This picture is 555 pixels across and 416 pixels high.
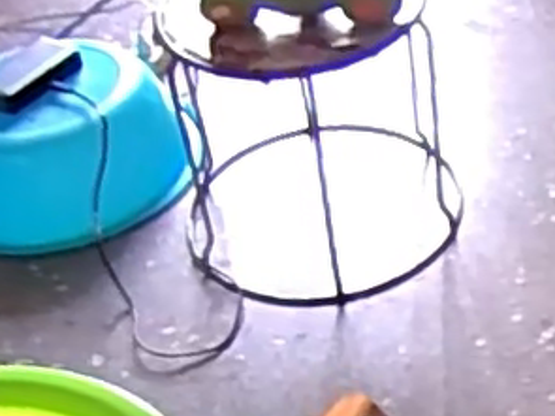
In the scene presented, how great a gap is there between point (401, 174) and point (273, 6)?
1.234 ft

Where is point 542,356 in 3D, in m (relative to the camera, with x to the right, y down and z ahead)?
(0.269, 0.151, 1.125)

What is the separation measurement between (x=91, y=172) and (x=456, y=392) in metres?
0.531

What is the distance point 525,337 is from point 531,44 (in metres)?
0.546

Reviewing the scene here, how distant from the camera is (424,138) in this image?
1.392 meters

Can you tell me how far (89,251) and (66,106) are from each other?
0.188 m

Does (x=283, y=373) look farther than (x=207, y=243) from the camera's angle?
No

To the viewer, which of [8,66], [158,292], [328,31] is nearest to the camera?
[328,31]

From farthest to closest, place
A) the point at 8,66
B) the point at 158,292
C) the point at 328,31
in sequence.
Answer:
the point at 8,66 > the point at 158,292 > the point at 328,31

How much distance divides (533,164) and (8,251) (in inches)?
25.60

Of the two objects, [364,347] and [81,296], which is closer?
[364,347]

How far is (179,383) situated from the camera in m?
1.199

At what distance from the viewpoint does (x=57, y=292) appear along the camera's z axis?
1.351 meters

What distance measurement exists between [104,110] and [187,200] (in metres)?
0.165

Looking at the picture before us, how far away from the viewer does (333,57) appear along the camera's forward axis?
3.601 ft

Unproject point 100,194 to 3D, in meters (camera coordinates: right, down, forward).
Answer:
(-0.208, -0.015, 1.364)

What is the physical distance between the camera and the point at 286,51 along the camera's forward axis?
1123 mm

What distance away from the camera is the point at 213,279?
1.313 metres

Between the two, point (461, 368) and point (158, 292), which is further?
point (158, 292)

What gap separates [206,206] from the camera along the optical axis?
1340mm

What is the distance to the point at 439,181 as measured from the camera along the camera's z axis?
4.627ft

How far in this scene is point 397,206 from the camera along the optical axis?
145.3 cm

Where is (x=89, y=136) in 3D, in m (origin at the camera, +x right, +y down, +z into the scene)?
(-0.225, -0.085, 1.394)
